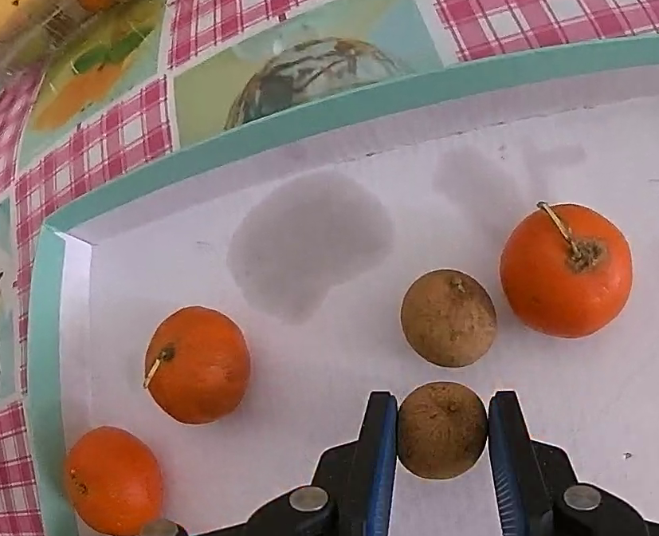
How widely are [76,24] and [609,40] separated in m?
0.333

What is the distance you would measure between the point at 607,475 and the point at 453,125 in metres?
0.124

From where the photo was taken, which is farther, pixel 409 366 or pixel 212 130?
pixel 212 130

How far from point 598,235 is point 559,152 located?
0.051m

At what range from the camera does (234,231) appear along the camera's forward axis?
183mm

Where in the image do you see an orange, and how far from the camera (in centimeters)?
(564, 269), 10.8 centimeters

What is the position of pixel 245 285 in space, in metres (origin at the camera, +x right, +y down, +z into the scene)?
(-0.031, 0.006, 0.175)

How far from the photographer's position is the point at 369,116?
0.156 m

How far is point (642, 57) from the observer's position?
12.4 cm

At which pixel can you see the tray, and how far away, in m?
[65,306], 0.193 m

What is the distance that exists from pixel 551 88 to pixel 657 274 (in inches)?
2.77

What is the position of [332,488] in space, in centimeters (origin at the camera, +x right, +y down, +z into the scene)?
(-0.1, 4.2, 8.8)

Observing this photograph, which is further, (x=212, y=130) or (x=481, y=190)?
(x=212, y=130)

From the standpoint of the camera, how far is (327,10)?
19.4 cm

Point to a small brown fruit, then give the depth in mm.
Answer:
(441, 431), 118 mm

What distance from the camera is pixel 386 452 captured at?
9.7 cm

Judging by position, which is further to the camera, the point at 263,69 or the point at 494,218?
the point at 263,69

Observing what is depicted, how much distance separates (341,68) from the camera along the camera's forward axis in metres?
0.185

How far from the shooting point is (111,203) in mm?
187

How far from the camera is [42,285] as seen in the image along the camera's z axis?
0.184m
